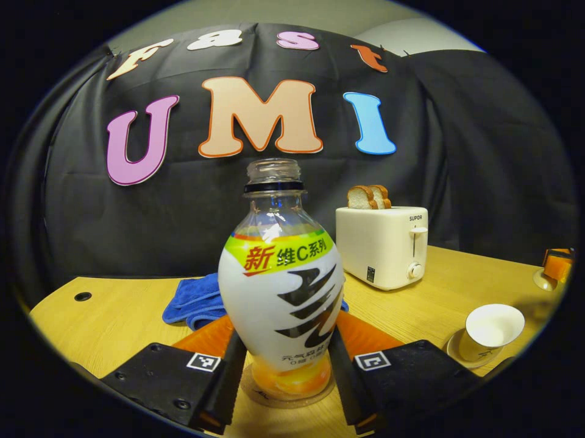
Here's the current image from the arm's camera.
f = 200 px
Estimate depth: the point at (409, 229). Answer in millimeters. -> ~280 millimeters
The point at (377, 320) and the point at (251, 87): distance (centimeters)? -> ~70.3 centimeters
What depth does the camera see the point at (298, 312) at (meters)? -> ~0.067 meters
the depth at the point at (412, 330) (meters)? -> ~0.179 meters
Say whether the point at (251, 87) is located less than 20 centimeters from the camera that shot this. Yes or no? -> No
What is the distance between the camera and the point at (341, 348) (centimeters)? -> ~7.5 centimeters
